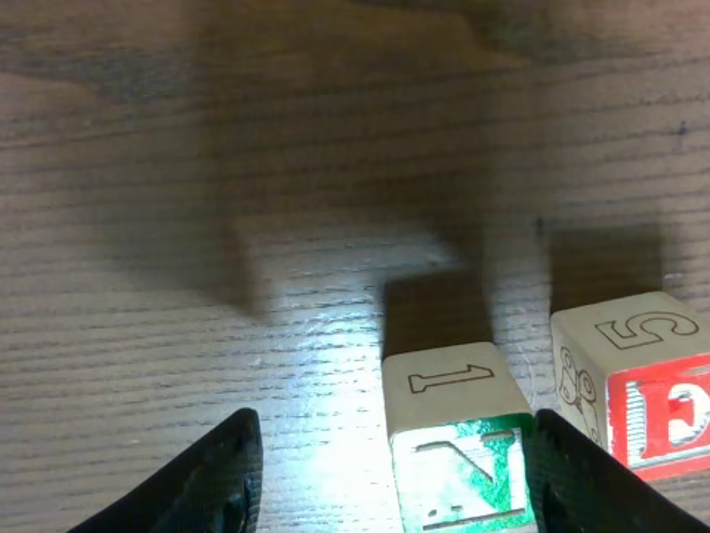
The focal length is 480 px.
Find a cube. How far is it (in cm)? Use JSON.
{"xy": [651, 367], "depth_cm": 9.5}
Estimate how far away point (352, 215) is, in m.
0.111
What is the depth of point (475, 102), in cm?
10.5
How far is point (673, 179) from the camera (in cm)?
11.4
